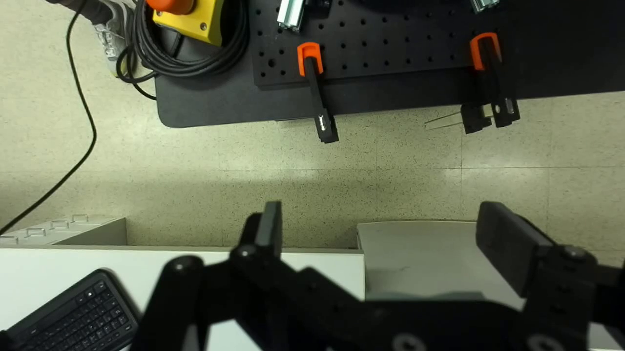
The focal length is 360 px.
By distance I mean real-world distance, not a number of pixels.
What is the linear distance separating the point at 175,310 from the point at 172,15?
1.560ft

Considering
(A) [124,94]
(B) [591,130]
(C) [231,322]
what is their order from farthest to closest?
1. (A) [124,94]
2. (B) [591,130]
3. (C) [231,322]

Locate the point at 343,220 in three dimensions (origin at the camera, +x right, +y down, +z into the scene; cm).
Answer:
(11.9, 17.6, 145.8)

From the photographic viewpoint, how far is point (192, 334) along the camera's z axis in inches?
3.37

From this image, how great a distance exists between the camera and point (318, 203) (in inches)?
57.90

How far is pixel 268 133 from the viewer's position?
147.8 centimetres

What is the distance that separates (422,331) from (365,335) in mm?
16

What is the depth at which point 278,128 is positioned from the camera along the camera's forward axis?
1.47m

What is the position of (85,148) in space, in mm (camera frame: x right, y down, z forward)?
(-996, -123, 1568)

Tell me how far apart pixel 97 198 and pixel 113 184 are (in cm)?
9.7

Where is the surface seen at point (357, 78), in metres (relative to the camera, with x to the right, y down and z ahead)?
(0.061, -0.139, 0.504)

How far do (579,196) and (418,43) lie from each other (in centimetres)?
120.5

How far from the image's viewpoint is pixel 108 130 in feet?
5.08

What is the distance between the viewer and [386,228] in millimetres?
1289

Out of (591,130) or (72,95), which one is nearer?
(591,130)

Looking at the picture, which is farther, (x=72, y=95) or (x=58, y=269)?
(x=72, y=95)

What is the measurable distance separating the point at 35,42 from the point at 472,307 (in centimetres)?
199.0

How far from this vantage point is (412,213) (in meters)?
1.40

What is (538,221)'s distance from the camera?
1329 millimetres

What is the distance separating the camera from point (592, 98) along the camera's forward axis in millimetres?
1277

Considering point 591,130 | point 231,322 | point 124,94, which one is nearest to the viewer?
point 231,322

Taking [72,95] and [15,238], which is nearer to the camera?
[15,238]

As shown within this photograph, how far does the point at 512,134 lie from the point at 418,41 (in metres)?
1.03
